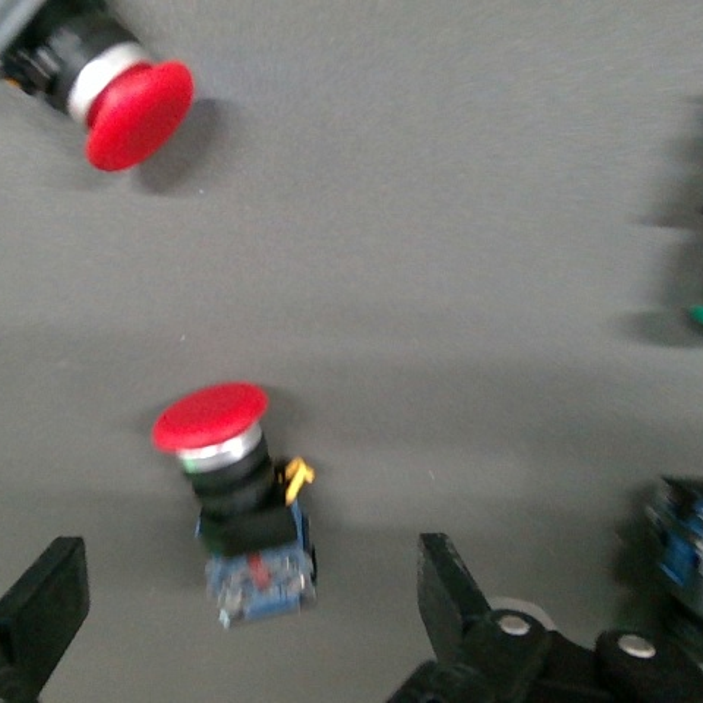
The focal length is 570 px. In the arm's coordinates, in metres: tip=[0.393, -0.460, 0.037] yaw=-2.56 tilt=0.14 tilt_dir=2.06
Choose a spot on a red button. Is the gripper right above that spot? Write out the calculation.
Red button: at (235, 500)
Spot straight below the gripper: (259, 534)
Error right in the picture ≈ -0.006 m
Error up in the picture ≈ 0.012 m
Picture right, in the arm's axes = (cos(yaw), sin(yaw)) = (cos(-2.56), sin(-2.56)) = (-0.836, -0.549)
Picture up, in the arm's axes = (-sin(yaw), cos(yaw)) = (0.549, -0.836)
Move = error right × picture right + error up × picture up = -0.006 × (-0.836, -0.549) + 0.012 × (0.549, -0.836) = (0.012, -0.007) m
Target = tip + move = (0.393, -0.460) + (0.012, -0.007) = (0.405, -0.467) m
Distance to move = √(0.012² + (-0.007)²) = 0.014 m
Lined up (within 0.02 m)? 0.014 < 0.02, so yes
